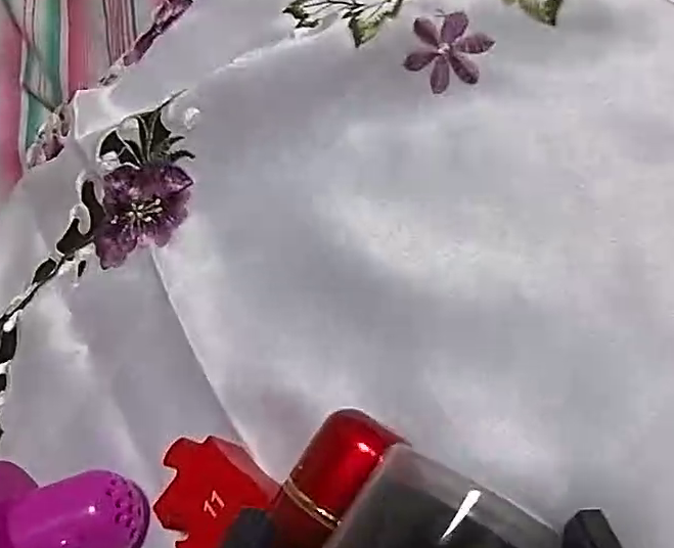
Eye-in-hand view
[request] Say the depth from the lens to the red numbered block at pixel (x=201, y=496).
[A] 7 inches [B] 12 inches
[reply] A
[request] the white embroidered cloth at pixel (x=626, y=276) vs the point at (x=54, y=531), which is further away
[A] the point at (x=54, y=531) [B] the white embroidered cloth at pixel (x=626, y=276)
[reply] A
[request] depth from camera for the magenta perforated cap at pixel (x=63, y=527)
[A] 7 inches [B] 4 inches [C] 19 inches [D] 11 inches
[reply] A
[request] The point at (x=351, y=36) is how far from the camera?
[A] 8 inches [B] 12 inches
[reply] A
